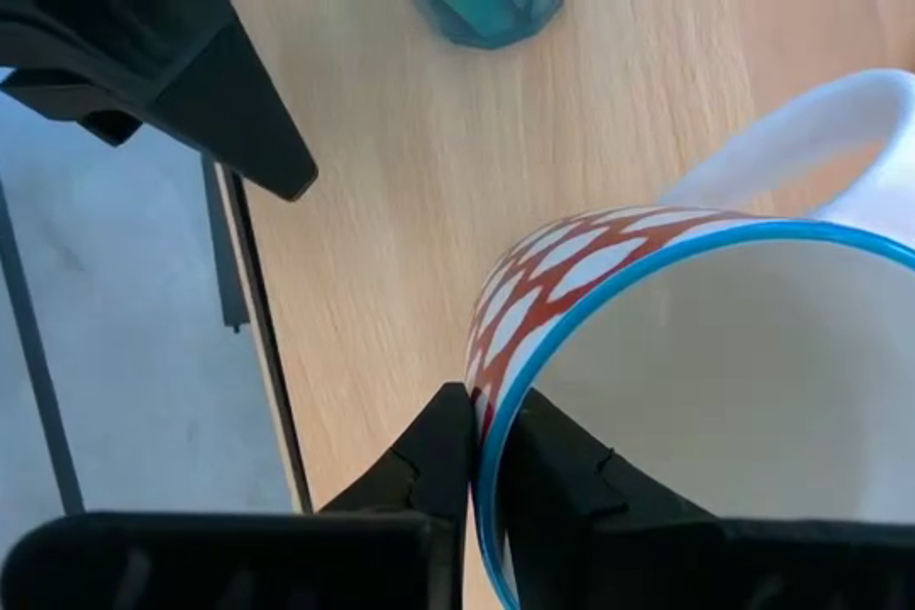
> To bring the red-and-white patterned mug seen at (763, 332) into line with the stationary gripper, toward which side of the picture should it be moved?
Left.
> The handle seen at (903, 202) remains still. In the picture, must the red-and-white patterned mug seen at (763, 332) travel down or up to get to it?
Up.
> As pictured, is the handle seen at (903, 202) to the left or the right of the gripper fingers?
Right.
